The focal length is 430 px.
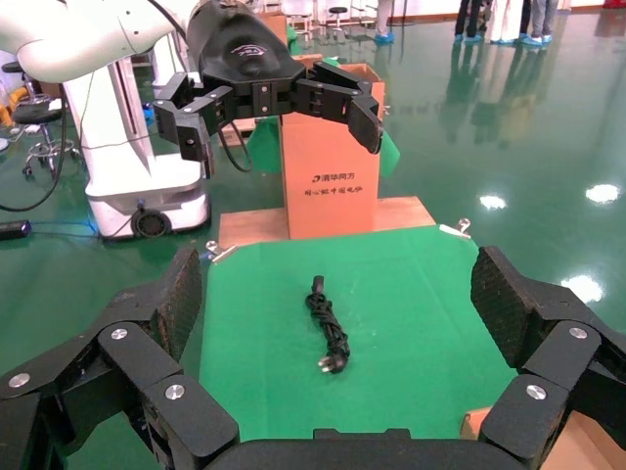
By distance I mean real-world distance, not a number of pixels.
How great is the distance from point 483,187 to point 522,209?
141 millimetres

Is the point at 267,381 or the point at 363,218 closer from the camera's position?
the point at 267,381

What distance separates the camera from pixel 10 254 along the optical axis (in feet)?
3.41

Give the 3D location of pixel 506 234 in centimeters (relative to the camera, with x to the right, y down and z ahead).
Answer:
(46.3, -0.1, 102.0)

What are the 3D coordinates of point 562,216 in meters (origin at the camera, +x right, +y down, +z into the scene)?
(0.636, -0.046, 1.081)

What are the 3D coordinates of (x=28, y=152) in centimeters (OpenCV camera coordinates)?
(-110.6, -32.2, 164.8)

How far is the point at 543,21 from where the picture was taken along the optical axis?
106.30 inches

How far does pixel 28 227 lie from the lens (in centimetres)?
113.3

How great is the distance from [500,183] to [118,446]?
1.14 metres

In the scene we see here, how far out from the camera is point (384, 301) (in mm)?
836

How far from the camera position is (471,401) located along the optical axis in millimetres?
632

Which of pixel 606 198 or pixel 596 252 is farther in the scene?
pixel 606 198

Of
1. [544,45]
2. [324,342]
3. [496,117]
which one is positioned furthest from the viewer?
[544,45]

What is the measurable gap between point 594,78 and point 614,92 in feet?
0.89

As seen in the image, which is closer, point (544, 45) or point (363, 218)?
point (363, 218)

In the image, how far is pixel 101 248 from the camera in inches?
41.33

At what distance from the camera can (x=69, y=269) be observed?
0.97 meters

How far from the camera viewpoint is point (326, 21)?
3.40m

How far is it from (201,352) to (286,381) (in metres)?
0.17

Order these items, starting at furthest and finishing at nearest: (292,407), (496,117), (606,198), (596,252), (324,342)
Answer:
(496,117)
(606,198)
(596,252)
(324,342)
(292,407)

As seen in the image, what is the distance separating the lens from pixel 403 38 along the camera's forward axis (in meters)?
3.25

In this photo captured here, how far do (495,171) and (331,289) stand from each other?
754mm

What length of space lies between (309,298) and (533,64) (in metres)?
2.41
